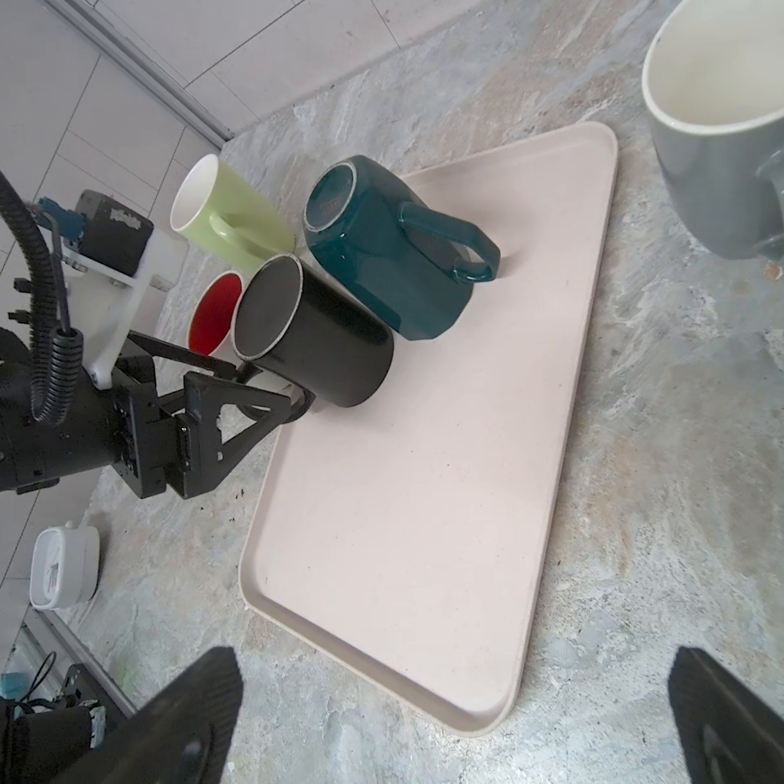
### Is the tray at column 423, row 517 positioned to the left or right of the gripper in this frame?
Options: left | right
left

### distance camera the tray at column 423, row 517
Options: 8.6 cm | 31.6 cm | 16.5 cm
31.6 cm

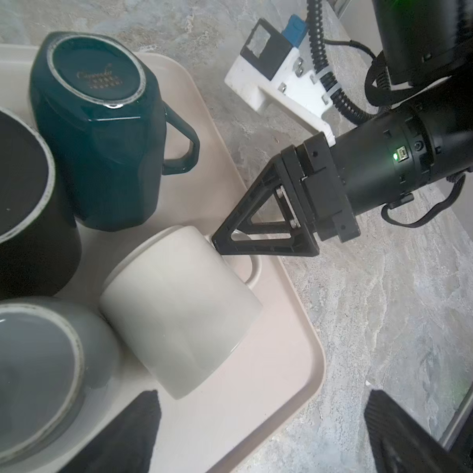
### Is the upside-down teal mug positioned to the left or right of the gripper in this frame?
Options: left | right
left

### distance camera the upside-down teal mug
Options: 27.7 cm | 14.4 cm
14.4 cm

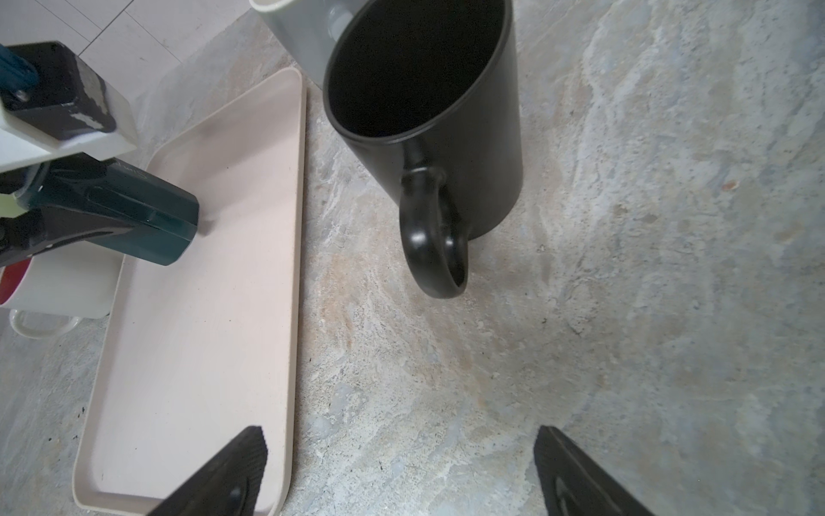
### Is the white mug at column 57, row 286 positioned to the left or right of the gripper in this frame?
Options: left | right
left

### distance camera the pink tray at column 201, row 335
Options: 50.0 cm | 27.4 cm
27.4 cm

